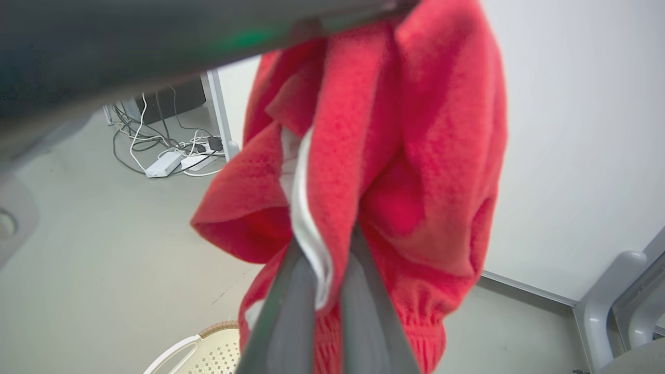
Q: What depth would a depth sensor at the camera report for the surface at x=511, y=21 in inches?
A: 13.9 in, roughly.
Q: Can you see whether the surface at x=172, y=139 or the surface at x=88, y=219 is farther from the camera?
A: My answer is the surface at x=172, y=139.
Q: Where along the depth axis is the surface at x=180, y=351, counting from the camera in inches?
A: About 14.1 in.
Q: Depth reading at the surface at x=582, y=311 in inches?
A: 19.3 in from the camera.
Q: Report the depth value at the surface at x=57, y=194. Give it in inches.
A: I'd estimate 37.3 in.
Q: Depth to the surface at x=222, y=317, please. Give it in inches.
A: It's about 22.1 in away.
